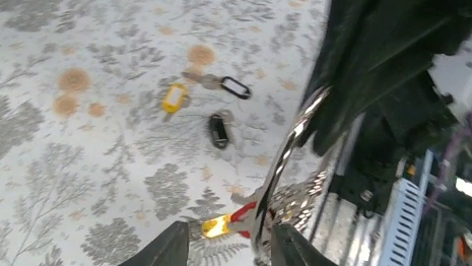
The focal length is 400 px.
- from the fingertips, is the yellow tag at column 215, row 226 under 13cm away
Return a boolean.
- false
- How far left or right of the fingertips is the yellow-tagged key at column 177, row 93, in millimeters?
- left 77mm
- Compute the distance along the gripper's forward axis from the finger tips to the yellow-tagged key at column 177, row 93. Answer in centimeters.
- 35.6cm
